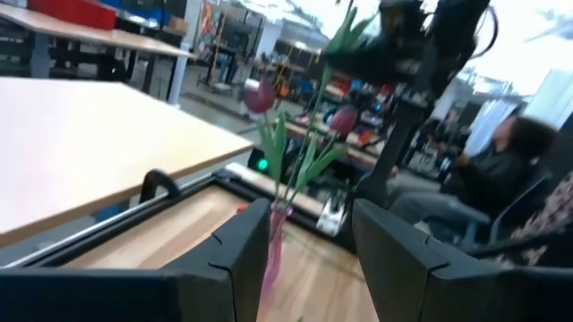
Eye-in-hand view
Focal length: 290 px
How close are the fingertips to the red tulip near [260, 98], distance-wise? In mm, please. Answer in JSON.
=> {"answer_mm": 318}
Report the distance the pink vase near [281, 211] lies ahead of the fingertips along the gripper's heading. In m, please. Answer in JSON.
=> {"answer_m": 0.302}
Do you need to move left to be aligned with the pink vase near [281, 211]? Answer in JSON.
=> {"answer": true}
